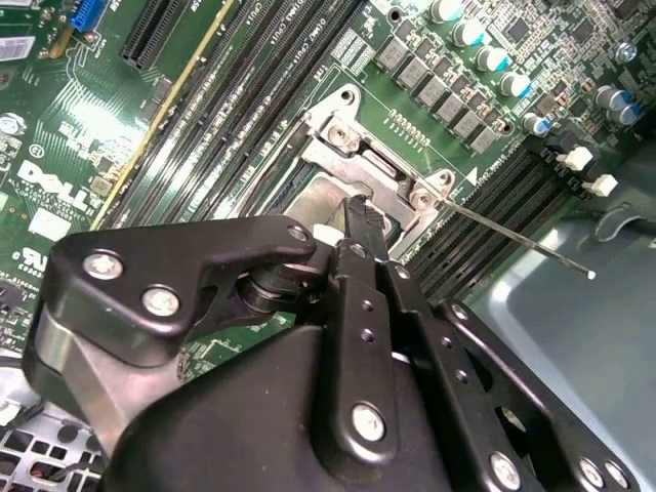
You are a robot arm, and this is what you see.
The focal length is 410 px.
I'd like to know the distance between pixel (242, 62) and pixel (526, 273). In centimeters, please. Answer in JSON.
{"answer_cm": 16.3}
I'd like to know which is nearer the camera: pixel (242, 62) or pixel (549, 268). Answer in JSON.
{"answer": "pixel (242, 62)"}
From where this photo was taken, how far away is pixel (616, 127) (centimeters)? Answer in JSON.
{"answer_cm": 17.4}
